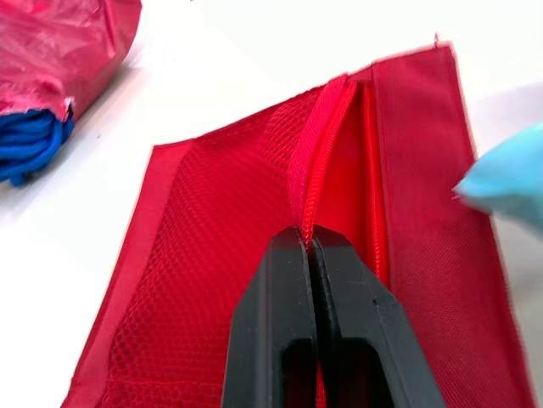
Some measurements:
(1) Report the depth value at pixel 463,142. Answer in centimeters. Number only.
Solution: 11.4
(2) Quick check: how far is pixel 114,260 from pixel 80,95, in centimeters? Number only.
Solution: 20.7
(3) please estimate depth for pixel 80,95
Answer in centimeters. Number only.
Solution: 31.6
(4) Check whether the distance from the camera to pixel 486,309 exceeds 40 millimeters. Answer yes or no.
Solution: Yes.
